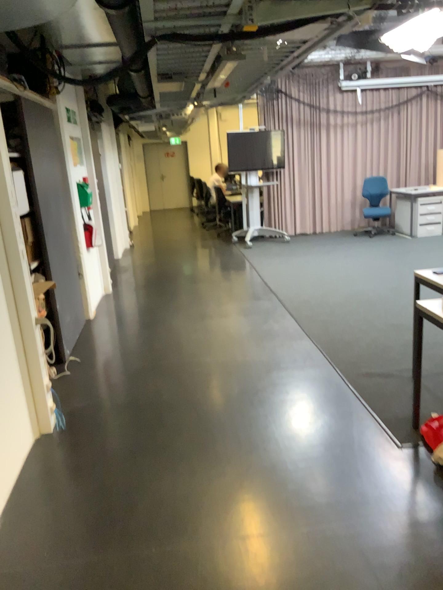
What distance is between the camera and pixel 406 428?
2789 millimetres

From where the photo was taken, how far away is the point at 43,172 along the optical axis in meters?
4.02

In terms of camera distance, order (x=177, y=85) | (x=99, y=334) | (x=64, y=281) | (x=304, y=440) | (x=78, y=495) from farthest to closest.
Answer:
(x=99, y=334)
(x=64, y=281)
(x=177, y=85)
(x=304, y=440)
(x=78, y=495)

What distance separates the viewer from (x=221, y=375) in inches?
143

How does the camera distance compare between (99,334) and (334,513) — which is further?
(99,334)

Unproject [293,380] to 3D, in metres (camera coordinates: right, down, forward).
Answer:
(0.51, 0.65, 3.49)

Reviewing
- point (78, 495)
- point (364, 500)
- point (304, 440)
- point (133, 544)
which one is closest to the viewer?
point (133, 544)

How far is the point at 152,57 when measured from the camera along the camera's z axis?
2.79m

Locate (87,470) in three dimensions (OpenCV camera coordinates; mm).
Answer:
(-703, 962, 2617)

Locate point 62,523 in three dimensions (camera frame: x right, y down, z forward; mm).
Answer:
(-717, 1065, 2242)

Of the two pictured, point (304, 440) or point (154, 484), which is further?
point (304, 440)

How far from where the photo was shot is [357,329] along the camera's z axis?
4324 mm

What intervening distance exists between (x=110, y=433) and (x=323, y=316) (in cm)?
252

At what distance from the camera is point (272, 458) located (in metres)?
2.61

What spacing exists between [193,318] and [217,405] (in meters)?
1.85

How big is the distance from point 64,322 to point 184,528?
2279mm

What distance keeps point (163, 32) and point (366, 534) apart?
238cm

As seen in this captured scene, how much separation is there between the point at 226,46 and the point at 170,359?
2410mm

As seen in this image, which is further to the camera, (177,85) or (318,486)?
(177,85)

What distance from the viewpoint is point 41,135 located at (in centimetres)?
405

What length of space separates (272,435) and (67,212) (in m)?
2.71

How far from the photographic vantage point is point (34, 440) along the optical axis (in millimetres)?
2875

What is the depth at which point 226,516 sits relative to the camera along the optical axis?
2209 millimetres
